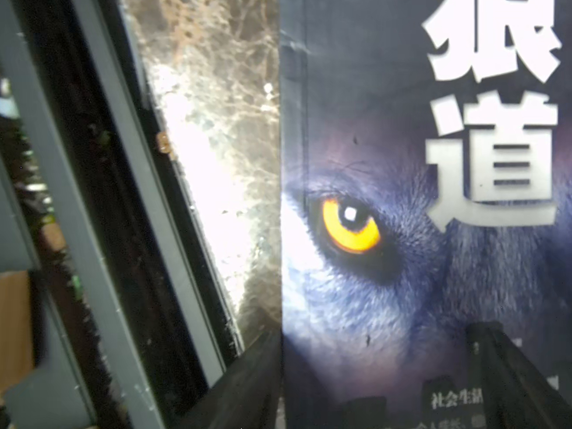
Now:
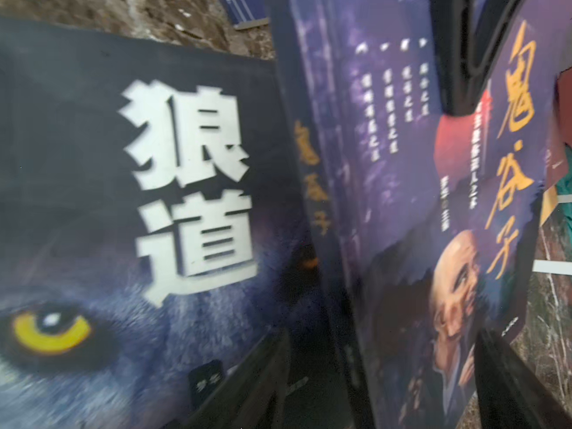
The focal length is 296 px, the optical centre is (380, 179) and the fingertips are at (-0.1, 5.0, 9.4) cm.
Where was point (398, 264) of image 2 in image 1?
out of view
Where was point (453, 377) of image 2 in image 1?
out of view
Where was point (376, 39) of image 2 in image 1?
out of view
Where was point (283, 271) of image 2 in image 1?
out of view
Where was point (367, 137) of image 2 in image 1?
out of view
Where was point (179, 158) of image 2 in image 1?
[477, 41]
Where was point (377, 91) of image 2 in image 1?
out of view
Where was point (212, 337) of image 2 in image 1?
[495, 291]
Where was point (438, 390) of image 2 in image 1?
out of view
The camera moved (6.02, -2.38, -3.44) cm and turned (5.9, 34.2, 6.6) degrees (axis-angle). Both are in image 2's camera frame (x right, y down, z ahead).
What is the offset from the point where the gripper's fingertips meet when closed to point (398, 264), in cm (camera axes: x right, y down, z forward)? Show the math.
Match in image 1: out of view, so can't triangulate
Depth by eye ≈ 10.3 cm
Right of the camera ≈ 0.7 cm
Down from the camera ≈ 2.8 cm
From the fingertips = (right, down, depth) - fingertips = (0.7, 2.8, 10.3) - (-0.1, 5.0, 9.4) = (0.8, -2.2, 0.9) cm
Would closing now pinch that exact spot? no
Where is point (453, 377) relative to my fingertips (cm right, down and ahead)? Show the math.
Match in image 1: out of view, so can't triangulate
Depth by eye ≈ 15.3 cm
Right of the camera ≈ 3.8 cm
Down from the camera ≈ 9.6 cm
From the fingertips = (right, down, depth) - fingertips = (3.8, 9.6, 15.3) - (-0.1, 5.0, 9.4) = (3.9, 4.6, 5.9) cm
Would closing now pinch that exact spot? no
